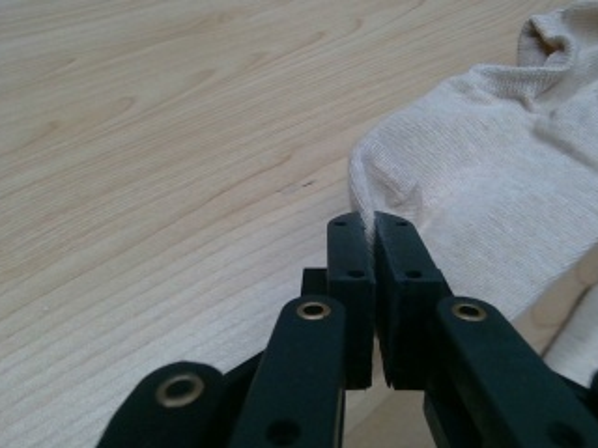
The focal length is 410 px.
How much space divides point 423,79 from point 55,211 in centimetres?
21.3

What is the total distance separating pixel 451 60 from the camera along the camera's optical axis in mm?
258

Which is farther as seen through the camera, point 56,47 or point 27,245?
point 56,47

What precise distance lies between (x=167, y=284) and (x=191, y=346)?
29 millimetres

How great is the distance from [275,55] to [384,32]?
80 millimetres

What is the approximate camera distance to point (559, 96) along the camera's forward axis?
14.7 cm

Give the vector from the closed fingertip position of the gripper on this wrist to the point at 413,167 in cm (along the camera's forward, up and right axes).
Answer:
(1.5, 2.6, 1.9)

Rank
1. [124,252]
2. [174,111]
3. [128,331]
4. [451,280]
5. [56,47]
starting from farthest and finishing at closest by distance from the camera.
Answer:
[56,47], [174,111], [124,252], [128,331], [451,280]

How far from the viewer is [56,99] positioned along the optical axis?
0.803ft

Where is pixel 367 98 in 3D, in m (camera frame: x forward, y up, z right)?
(0.236, 0.074, 0.040)

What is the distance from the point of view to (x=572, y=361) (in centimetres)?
13.3

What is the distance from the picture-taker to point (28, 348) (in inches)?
6.00

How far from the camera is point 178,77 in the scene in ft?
0.84

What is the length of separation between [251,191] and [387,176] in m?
0.09

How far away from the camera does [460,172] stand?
128 mm

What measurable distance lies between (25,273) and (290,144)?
0.428 ft

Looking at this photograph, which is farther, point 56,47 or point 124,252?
point 56,47

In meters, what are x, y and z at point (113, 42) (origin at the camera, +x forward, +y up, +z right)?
(0.284, 0.124, -0.126)

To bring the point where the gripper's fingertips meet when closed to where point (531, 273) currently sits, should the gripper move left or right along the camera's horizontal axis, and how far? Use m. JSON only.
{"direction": "right", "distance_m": 0.039}

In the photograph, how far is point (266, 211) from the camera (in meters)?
0.19

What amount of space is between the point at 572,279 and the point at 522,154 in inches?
2.57

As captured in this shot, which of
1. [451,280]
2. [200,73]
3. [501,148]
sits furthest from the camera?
[200,73]

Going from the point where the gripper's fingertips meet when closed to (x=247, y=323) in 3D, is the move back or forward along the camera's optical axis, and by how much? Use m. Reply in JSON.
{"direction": "forward", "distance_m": 0.041}

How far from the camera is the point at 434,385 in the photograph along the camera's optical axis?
0.238 feet

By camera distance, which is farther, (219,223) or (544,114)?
(219,223)

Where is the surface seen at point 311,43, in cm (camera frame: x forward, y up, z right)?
(27.5, 12.3, 0.9)

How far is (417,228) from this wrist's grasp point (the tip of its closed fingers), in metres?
0.02
